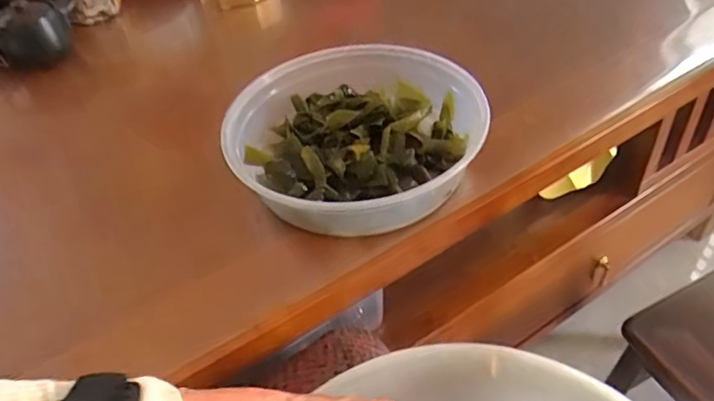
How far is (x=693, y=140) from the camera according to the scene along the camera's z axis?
76.7 cm

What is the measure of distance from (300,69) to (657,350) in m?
0.50

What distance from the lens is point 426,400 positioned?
1.405 feet

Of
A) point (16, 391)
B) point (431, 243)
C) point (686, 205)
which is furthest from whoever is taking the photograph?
point (686, 205)

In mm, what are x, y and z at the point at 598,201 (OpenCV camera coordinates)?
(323, 2, 771)

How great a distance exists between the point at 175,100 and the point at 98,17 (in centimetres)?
16.3

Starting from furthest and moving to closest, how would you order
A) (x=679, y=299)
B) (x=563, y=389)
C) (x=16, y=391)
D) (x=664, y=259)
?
1. (x=664, y=259)
2. (x=679, y=299)
3. (x=563, y=389)
4. (x=16, y=391)

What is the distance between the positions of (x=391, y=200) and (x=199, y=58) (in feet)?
1.97

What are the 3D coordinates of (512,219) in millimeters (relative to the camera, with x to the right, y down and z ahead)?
(216, 26, 795)

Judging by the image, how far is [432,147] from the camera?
0.55m

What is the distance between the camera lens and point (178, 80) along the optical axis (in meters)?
0.93

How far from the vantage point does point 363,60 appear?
624 millimetres

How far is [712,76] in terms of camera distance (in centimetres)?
66.5

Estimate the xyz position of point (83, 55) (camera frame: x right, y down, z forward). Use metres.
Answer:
(-0.411, -0.218, 0.865)

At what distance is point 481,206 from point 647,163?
337mm

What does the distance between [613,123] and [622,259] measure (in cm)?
35.6

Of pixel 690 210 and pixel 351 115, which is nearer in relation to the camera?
pixel 351 115

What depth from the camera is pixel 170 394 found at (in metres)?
0.33

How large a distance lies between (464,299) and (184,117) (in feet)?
1.81

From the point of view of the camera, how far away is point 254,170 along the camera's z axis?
1.784 ft

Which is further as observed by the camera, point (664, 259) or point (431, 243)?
point (664, 259)

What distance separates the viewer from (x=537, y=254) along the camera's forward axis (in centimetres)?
71.9

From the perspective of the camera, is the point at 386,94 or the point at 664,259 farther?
the point at 664,259
